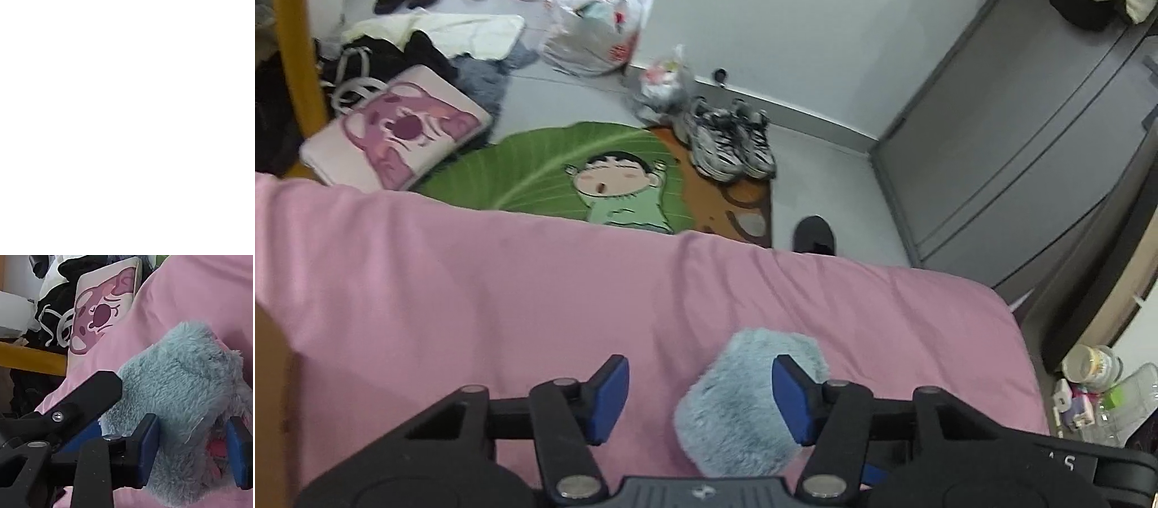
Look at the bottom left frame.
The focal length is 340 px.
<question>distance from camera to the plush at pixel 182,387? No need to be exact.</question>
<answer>The camera is 15 centimetres from the plush at pixel 182,387.</answer>
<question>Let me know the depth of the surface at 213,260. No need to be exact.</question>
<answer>It's roughly 22 centimetres from the lens.</answer>
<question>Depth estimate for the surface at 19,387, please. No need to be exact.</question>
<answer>It's roughly 137 centimetres from the lens.</answer>
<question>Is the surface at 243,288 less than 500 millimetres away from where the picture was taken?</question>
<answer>Yes.</answer>
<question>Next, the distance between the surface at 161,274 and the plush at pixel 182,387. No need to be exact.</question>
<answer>Straight line: 14 centimetres.</answer>
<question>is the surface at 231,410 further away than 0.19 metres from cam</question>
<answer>No.</answer>
